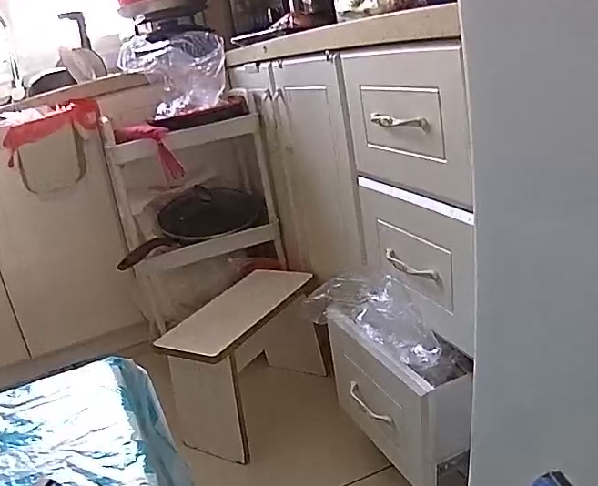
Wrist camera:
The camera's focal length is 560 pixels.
The distance between the camera and point (279, 129) comes out to 1.24 m.
Of point (311, 24) and point (349, 154), the more remote from the camera is point (311, 24).
The depth of point (246, 65) is 1.33 m.
Relative to the camera, point (270, 271) sits at a depth of 1.32 m.
The camera sees point (5, 142) at a depth of 1.22 m.
Point (166, 287) lies at roughly 1.37 m from the camera.
